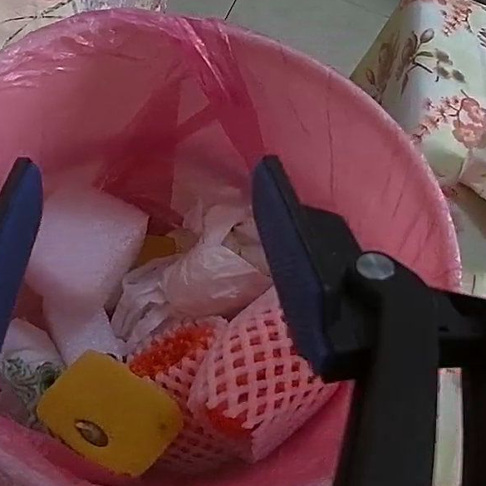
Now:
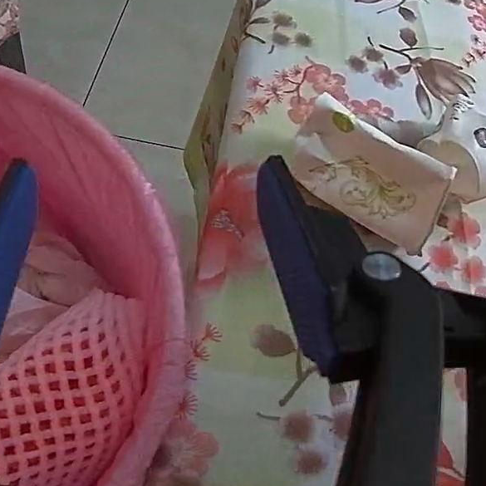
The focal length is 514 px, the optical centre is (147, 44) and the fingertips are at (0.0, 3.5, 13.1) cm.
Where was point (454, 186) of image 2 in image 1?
out of view
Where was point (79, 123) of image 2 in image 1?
[361, 104]
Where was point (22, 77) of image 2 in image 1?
[306, 57]
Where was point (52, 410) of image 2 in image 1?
[289, 356]
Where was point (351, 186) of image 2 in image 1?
out of view
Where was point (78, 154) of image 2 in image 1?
[342, 133]
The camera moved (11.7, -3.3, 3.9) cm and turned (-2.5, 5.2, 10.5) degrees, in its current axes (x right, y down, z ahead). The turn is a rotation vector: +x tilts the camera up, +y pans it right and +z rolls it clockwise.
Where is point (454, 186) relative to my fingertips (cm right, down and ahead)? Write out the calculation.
In image 1: out of view, so can't triangulate
Depth by eye ~ 24.2 cm
Right of the camera ~ 17.2 cm
Down from the camera ~ 7.9 cm
Offset = (right, down, depth) - fingertips = (17.2, 7.9, 24.2) - (0.0, 3.5, 13.1) = (17.2, 4.4, 11.1) cm
If I closed now, would that point be between the fingertips? no
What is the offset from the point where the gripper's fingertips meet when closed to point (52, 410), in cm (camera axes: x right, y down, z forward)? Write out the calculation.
In image 1: (289, 356)
Lens distortion: too large to triangulate
Depth by eye ~ 17.2 cm
Right of the camera ~ -3.9 cm
Down from the camera ~ 15.3 cm
Offset = (right, down, depth) - fingertips = (-3.9, 15.3, 17.2) - (0.0, 3.5, 13.1) = (-3.9, 11.8, 4.1) cm
If I closed now, would that point be between the fingertips? no
